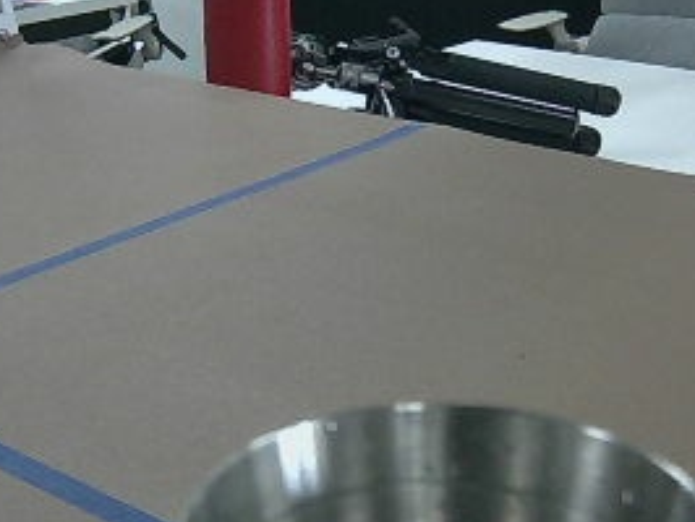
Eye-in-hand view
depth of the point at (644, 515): 211 millimeters
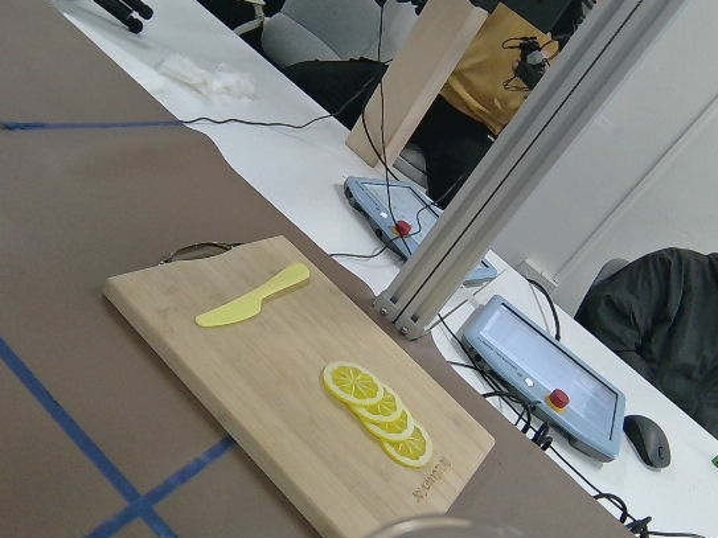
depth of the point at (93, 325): 493 millimeters
